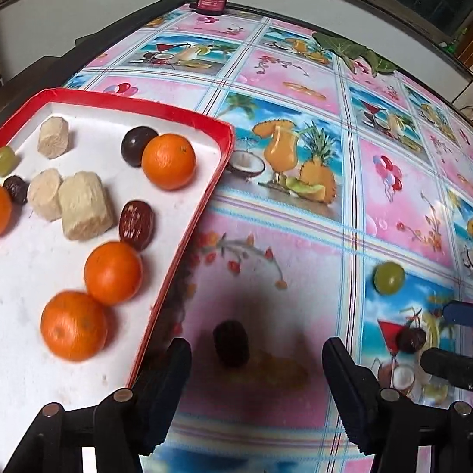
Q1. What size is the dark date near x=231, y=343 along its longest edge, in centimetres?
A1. Looks like 2.8 centimetres.

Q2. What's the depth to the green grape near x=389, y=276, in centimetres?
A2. Roughly 17.5 centimetres.

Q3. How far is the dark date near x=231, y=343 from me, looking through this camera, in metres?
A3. I'd say 0.137 metres.

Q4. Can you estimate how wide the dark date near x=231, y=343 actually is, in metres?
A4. I'd estimate 0.018 metres.

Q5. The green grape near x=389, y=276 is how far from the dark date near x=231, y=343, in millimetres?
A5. Somewhere around 121 millimetres.

